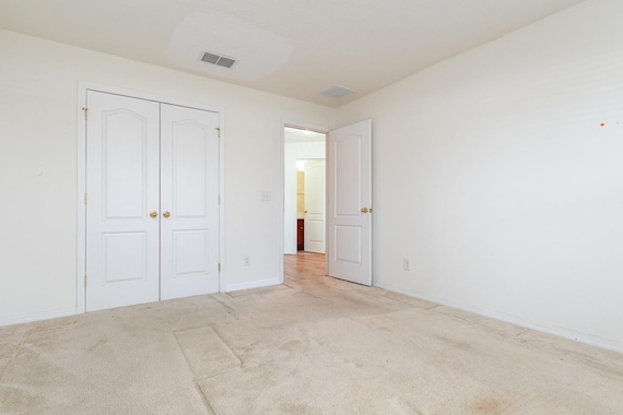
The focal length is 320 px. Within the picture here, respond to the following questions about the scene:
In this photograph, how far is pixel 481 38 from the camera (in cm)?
282

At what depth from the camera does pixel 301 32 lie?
2.71 metres

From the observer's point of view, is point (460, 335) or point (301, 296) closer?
point (460, 335)

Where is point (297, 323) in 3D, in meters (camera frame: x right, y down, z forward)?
(-0.11, 0.98, 2.69)

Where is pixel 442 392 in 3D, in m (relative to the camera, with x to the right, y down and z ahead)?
(0.68, 0.96, 1.67)

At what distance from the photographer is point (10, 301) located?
2672 mm

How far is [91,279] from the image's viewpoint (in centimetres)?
302

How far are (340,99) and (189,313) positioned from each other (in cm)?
322

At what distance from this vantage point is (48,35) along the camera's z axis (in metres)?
2.77

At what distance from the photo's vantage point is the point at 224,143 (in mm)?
3784

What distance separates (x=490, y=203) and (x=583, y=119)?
2.98 ft

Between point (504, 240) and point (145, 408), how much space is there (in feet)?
9.36

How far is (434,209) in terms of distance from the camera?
338cm

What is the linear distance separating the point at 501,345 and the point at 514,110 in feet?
6.22

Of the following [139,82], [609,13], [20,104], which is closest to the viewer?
[609,13]

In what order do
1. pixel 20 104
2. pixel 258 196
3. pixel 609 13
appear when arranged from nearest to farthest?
pixel 609 13 → pixel 20 104 → pixel 258 196

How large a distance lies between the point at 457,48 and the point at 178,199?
3.20m

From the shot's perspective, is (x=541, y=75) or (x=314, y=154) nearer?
(x=541, y=75)

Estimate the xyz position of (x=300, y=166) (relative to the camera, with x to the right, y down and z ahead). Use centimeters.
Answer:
(-30, -108, 841)

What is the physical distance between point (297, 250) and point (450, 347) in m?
5.74

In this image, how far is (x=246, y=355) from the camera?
6.89 ft

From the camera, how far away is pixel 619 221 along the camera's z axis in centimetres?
217

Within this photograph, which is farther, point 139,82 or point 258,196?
point 258,196
